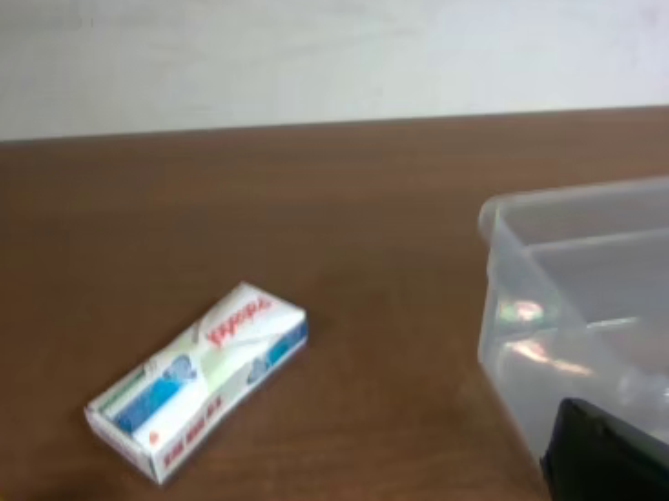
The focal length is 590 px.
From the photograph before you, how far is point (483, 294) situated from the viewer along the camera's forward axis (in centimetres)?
41.1

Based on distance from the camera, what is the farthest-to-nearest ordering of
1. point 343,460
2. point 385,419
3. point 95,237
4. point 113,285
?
1. point 95,237
2. point 113,285
3. point 385,419
4. point 343,460

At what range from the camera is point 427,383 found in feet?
1.134

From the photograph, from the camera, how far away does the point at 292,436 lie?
0.312 meters

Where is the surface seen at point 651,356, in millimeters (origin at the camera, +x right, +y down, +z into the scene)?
(182, 61, 366)

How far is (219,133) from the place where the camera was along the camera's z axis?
23.72 inches

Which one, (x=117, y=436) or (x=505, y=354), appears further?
(x=505, y=354)

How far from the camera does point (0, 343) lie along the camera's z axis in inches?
13.90

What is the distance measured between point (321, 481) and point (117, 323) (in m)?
0.168

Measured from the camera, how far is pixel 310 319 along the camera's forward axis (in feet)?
1.257

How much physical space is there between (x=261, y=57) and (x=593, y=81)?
351 mm

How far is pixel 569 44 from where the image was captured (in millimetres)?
621

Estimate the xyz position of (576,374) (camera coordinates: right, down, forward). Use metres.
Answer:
(0.092, 0.047, 0.241)

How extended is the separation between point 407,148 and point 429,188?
0.252ft

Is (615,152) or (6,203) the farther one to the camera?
(615,152)

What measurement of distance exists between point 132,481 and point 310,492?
0.087m

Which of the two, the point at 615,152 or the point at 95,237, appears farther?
the point at 615,152

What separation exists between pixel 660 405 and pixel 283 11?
46.7cm

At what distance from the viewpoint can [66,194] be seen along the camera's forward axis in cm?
50.0

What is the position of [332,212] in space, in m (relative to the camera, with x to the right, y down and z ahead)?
(-0.003, -0.032, 0.487)

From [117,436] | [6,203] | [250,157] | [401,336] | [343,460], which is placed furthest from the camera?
[250,157]

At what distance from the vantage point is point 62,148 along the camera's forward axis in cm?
56.9

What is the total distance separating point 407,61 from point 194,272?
0.328m
